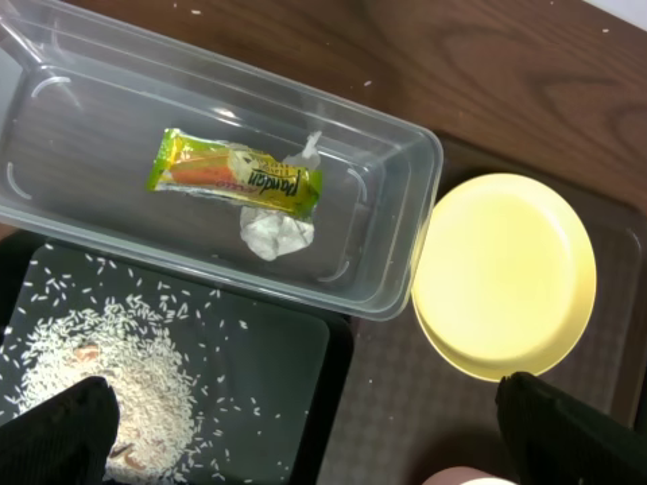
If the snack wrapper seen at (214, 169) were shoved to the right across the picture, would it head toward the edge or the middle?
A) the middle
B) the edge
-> A) the middle
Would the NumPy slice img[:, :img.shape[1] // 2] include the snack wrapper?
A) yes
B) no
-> A) yes
